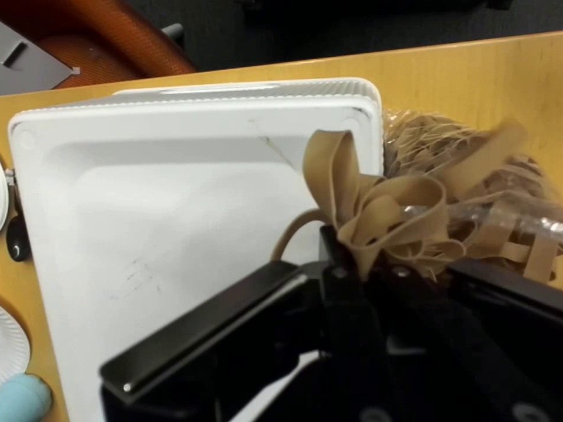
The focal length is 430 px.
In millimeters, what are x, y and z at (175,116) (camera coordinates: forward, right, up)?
(293, -73, 65)

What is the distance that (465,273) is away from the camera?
0.13m

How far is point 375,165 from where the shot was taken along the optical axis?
279mm

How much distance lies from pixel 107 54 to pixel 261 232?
61.6 cm

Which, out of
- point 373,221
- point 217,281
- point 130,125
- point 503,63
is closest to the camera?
point 373,221

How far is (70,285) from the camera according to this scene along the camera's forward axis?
34.1 cm

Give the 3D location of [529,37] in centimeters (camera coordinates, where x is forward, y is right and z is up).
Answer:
(38.8, 22.1, 15.5)

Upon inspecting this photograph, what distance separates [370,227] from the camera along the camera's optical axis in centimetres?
15.2

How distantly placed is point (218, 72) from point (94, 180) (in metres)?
0.19

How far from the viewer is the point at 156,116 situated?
29.5 centimetres

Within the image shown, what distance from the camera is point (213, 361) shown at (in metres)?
0.10

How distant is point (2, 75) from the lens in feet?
2.43

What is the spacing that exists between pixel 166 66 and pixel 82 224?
308 mm

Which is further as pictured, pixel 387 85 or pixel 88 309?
pixel 387 85

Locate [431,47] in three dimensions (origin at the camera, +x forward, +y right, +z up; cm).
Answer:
(40.3, 13.9, 15.2)

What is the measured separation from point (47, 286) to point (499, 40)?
17.42 inches

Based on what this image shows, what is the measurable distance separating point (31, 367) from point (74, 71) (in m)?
0.51

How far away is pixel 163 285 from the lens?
0.33 m

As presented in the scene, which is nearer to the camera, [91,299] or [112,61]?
[91,299]

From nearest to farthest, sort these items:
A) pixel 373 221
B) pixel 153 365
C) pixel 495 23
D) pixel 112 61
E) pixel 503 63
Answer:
pixel 153 365 → pixel 373 221 → pixel 503 63 → pixel 112 61 → pixel 495 23

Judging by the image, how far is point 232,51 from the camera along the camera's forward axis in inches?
46.43

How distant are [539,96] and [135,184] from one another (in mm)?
361

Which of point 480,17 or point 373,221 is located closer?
point 373,221
